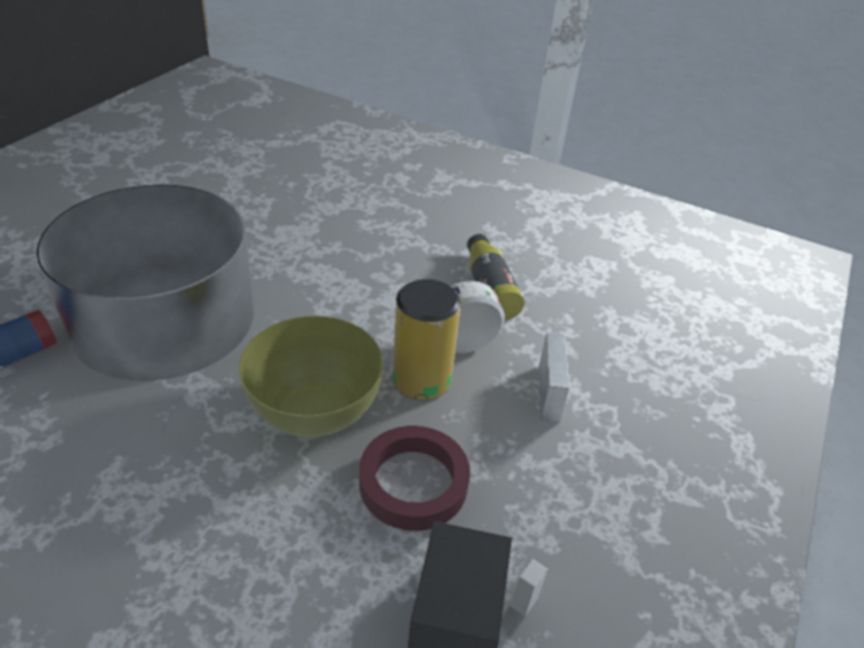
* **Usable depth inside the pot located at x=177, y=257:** 0.114 m
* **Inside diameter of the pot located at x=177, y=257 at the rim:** 0.208 m
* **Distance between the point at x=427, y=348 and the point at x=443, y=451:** 0.103 m
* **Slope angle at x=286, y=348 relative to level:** 66°
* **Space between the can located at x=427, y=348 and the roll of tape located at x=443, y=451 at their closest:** 0.053 m
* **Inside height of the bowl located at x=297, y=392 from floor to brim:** 0.068 m
